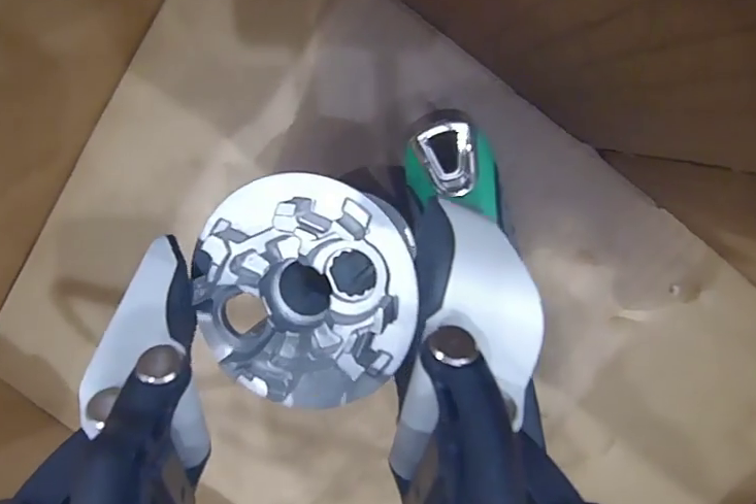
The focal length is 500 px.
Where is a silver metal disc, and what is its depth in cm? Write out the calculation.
Pixel: (304, 332)
Opposite edges: (305, 172), (305, 407)
Span in pixels = 407 − 172 = 235 px
Actual span ≈ 5.4 cm
Distance = focal length × actual span ÷ span in pixels = 500 × 5.4 ÷ 235 = 11.5 cm
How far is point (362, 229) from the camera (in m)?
0.111
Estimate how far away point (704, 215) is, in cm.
13.4
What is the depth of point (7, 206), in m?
0.160
